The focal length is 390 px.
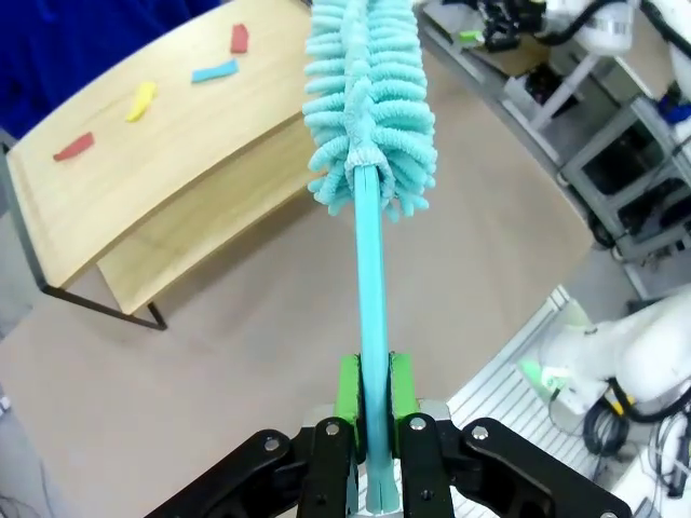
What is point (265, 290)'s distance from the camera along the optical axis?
65.8 centimetres

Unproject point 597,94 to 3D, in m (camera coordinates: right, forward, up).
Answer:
(1.746, 2.182, 1.202)

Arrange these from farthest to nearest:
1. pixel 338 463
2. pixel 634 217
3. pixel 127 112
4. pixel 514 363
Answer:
pixel 634 217
pixel 514 363
pixel 127 112
pixel 338 463

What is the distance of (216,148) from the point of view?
0.34 metres

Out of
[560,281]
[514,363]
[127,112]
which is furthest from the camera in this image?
[514,363]

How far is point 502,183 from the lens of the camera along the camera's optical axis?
772 millimetres

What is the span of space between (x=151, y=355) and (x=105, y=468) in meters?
0.24

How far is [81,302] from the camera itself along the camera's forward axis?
345mm

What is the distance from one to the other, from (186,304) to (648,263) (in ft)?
7.71

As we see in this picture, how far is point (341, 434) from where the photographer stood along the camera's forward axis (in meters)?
0.11

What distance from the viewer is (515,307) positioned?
0.71 metres

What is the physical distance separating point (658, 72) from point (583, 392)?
4.918ft

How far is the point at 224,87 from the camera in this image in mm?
359

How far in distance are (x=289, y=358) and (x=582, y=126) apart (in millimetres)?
2335

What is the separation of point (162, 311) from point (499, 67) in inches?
85.81

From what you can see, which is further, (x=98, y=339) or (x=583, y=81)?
(x=583, y=81)

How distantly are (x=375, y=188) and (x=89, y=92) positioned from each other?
0.40 metres

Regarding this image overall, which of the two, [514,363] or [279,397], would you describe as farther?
[514,363]

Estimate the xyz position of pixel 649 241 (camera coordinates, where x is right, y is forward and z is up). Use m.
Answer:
(1.516, 1.569, 0.121)

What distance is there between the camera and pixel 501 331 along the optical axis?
692 millimetres

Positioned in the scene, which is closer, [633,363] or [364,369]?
[364,369]

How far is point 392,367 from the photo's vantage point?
143mm

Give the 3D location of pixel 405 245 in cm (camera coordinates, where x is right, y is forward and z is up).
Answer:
(10.2, 70.9, 3.6)
